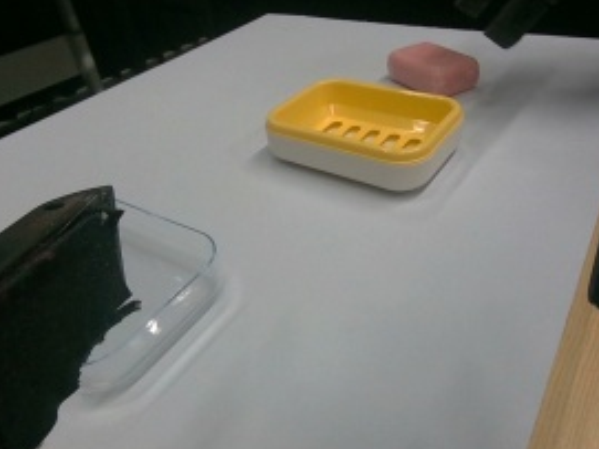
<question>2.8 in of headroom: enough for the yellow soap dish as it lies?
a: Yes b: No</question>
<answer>a</answer>
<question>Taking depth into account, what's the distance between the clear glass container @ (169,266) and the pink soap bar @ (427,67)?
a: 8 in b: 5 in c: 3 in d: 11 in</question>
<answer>d</answer>
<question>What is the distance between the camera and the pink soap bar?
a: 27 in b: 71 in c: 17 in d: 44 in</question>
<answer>c</answer>
